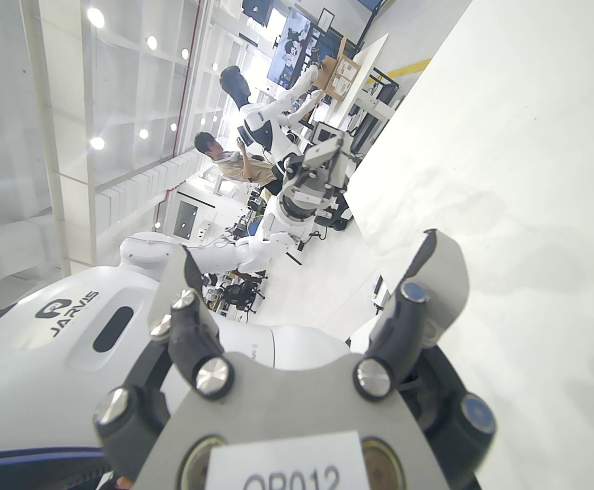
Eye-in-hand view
> Pick the nearer of pixel (303, 251) and pixel (187, 58). Use a full sentence.
Looking at pixel (303, 251) and pixel (187, 58), what sits nearer the lens is pixel (303, 251).
> Where along the depth axis is pixel (313, 336), counting from the camera? Use a full sentence.
From the lens, pixel (313, 336) is about 1.5 feet away.
> Give me the range from the camera to pixel (512, 93). Use a full sentence.
The distance from the camera to pixel (512, 93) is 0.9 feet.
> Let me check the distance from pixel (303, 251) to pixel (202, 103). Use a full sentence.
Pixel (202, 103) lies at a distance from pixel (303, 251) of about 16.5 feet.
> How far away does pixel (83, 76) sit from the point where this was shot? Use a full sentence.
Seen from the camera, pixel (83, 76) lies at a depth of 8.4 feet.
> Figure out the depth difference between pixel (202, 103) and the closer pixel (343, 16)
Use a full sentence.
Pixel (202, 103) sits deeper in the scene than pixel (343, 16), by 4.1 feet.
